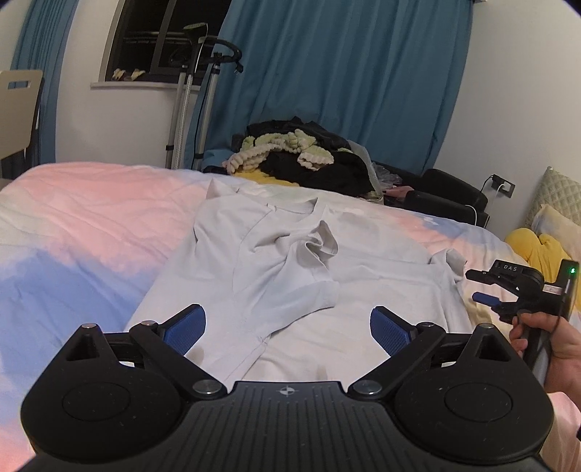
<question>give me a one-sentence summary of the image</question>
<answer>A black gripper is in front of a pale garment spread out on a pastel cover, with a heap of clothes and a blue curtain behind it.</answer>
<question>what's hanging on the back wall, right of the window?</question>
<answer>It's a long blue curtain.</answer>
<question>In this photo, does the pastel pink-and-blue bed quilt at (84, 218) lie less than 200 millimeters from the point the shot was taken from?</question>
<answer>No</answer>
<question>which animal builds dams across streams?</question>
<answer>the beaver</answer>
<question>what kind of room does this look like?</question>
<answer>a bedroom</answer>
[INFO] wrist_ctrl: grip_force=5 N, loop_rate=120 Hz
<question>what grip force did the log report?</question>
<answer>The log reported a grip force of 5 N.</answer>
